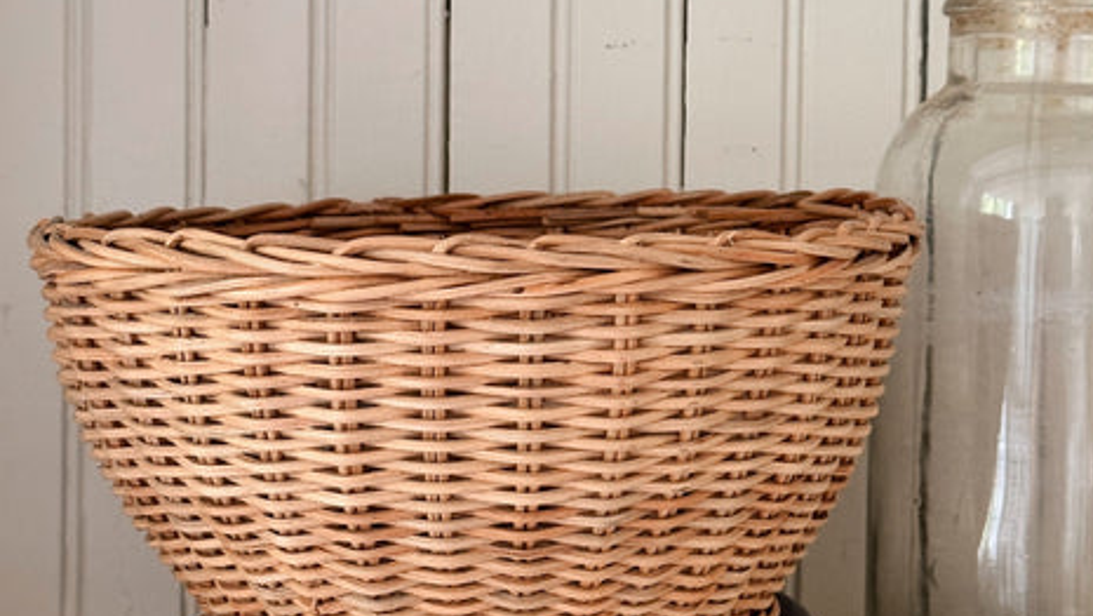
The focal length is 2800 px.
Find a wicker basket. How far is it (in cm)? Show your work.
Pixel: (483, 412)
Edges: (81, 419), (877, 398)
Size in pixels = √((877 − 81)² + (419 − 398)²) = 796 px
Actual size ≈ 21.5 cm
Depth = focal length × actual size / size in pixels = 2800 × 21.5 / 796 = 75.6 cm
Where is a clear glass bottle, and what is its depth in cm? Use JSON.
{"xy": [1065, 356], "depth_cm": 89.6}
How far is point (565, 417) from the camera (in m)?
0.742
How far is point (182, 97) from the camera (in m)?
0.970
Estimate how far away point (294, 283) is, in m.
0.738
